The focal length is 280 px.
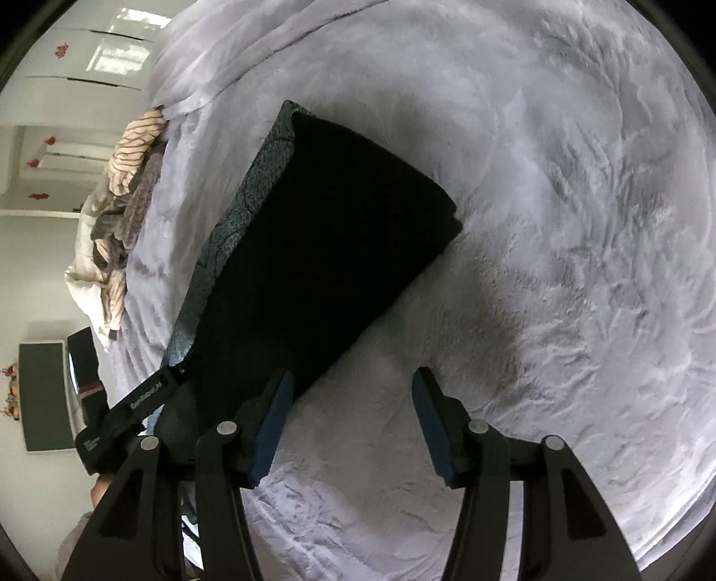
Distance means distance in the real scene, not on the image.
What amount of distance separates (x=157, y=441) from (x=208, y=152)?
0.319 meters

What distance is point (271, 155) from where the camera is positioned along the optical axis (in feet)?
0.534

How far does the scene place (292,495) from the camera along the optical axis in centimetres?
16.5

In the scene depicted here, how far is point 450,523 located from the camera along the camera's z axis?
0.329 ft

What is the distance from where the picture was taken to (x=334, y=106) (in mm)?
149

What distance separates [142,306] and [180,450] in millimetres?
488

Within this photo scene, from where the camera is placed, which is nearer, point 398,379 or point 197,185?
point 398,379

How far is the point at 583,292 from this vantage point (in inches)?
3.11

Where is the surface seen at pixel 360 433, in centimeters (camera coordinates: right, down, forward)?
(0.4, 6.8, 13.3)

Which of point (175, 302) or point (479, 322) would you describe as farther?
point (175, 302)

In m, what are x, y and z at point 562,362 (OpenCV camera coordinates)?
(0.082, 0.023, 0.083)

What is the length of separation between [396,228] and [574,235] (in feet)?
0.263

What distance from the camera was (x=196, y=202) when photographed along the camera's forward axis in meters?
0.264

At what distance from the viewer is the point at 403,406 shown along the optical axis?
122 millimetres

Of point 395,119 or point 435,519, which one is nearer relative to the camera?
point 435,519

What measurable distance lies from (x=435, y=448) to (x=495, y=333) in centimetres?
5.2

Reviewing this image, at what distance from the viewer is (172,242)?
308 mm

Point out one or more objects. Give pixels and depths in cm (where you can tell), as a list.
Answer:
- pants (322, 250): 14.4 cm
- dark panel (45, 393)
- blanket (560, 268): 8.5 cm
